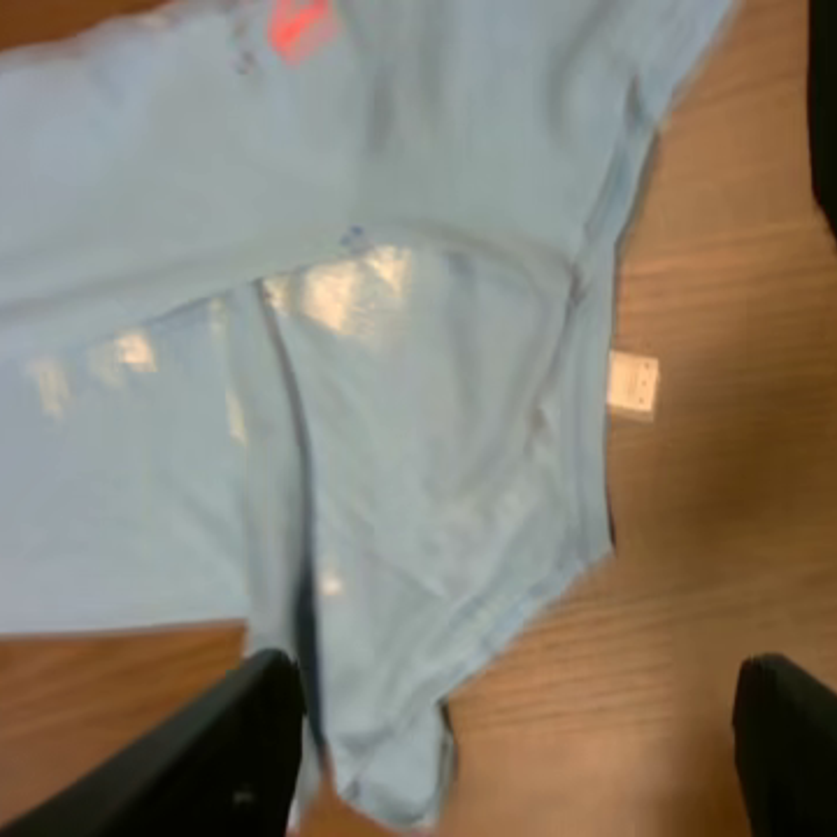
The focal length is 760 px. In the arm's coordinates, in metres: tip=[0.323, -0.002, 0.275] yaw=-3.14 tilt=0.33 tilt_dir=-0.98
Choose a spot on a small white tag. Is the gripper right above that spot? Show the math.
Small white tag: at (633, 370)
Where the gripper would land: (627, 401)
Offset right in the picture ≈ 0.003 m
Offset up in the picture ≈ 0.015 m
Picture right, in the arm's axes = (cos(yaw), sin(yaw)) = (cos(-3.14), sin(-3.14)) = (-1.000, -0.002)
Picture up, in the arm's axes = (-sin(yaw), cos(yaw)) = (0.002, -1.000)
Move = offset right · picture right + offset up · picture up = 0.003 · (-1.000, -0.002) + 0.015 · (0.002, -1.000) = (-0.003, -0.015) m
Goal = tip + move = (0.323, -0.002) + (-0.003, -0.015) = (0.320, -0.017) m
Distance to move = √((-0.003)² + (-0.015)²) = 0.015 m
Lined up (within 0.02 m)? 0.015 < 0.02, so yes
